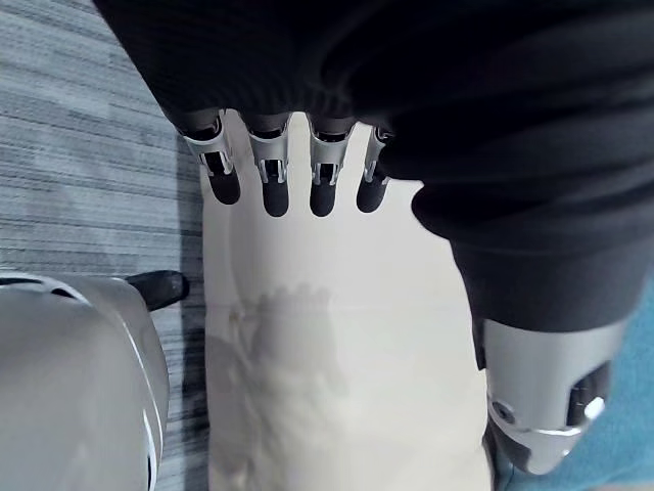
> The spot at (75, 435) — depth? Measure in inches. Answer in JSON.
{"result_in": 5.8}
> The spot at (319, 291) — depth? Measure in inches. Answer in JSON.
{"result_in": 11.4}
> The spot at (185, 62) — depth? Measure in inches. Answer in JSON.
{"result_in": 2.6}
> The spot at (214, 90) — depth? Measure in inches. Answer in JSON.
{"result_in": 3.1}
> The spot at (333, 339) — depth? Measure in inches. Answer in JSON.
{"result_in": 11.2}
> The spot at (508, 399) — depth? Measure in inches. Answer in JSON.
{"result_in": 3.2}
